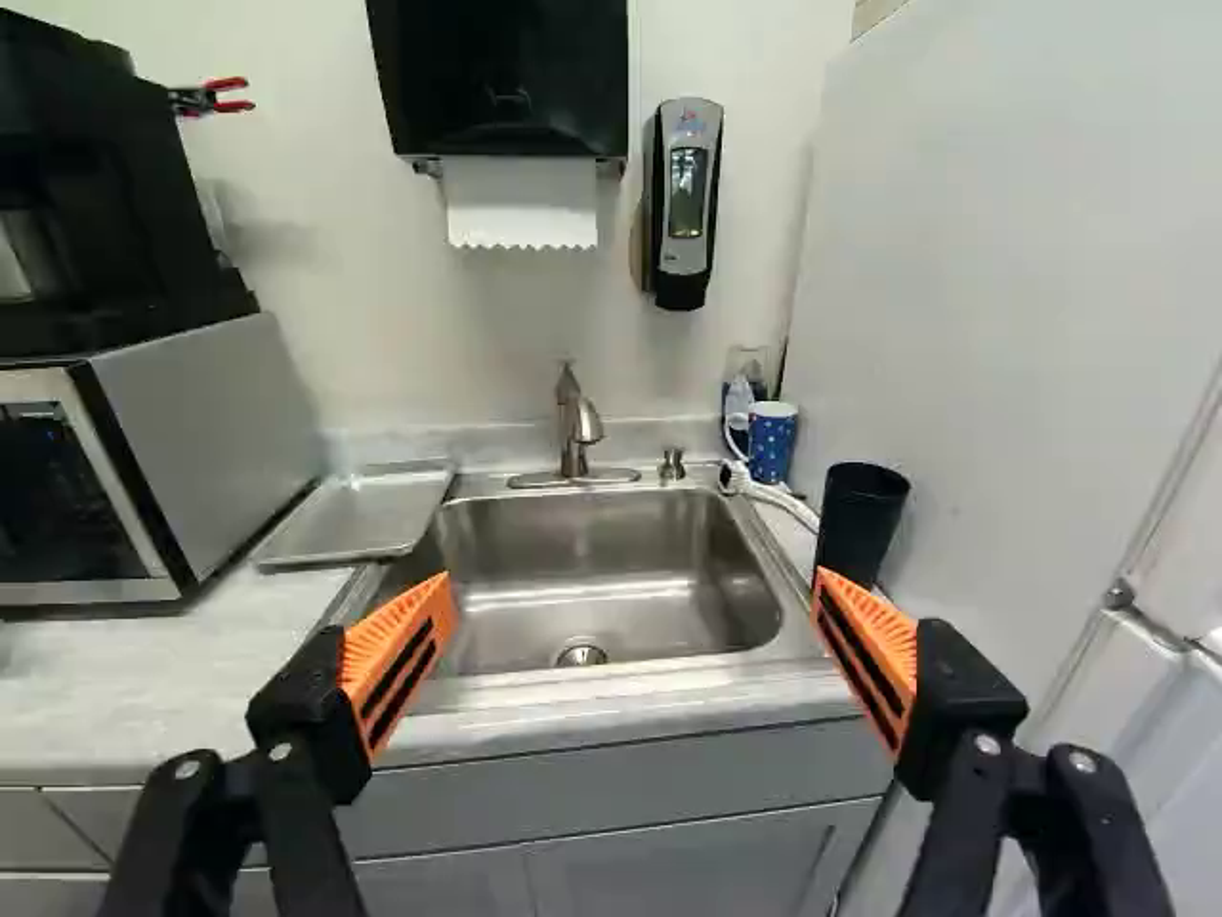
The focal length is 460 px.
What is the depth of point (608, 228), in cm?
80.9
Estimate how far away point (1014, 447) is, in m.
0.404
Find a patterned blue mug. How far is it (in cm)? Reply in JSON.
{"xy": [770, 421], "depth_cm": 80.6}
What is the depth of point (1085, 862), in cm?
8.3
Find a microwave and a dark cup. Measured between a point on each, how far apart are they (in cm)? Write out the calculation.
Microwave: at (155, 453), depth ≈ 52.5 cm
Dark cup: at (863, 495), depth ≈ 49.5 cm
Gap across the image ≈ 81.2 cm
Depth gap = 52.5 - 49.5 = 3.0 cm
Straight-line distance = √(gap across the image² + depth gap²) = √(81.2² + 3.0²) = 81.3 cm
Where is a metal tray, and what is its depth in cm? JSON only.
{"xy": [367, 514], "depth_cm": 77.9}
